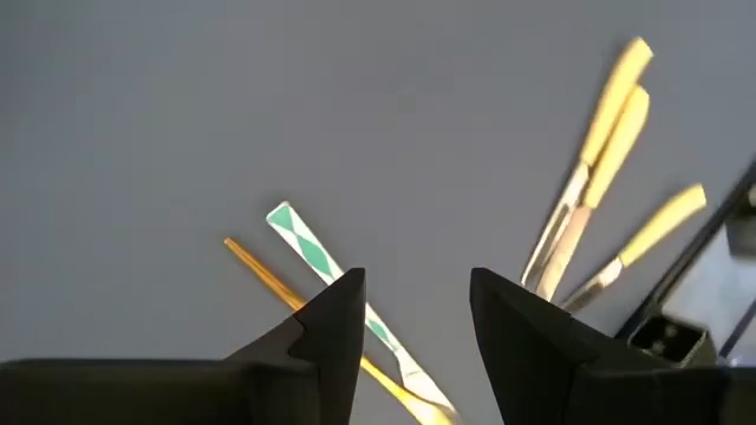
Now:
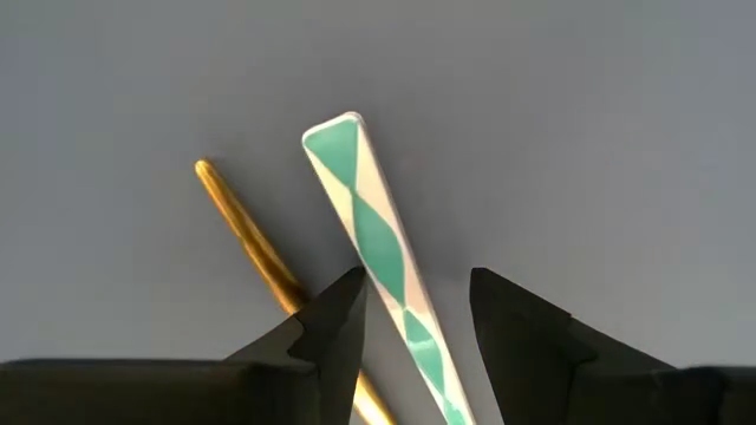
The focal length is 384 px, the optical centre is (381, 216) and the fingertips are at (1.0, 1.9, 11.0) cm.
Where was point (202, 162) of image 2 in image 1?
[228, 239]
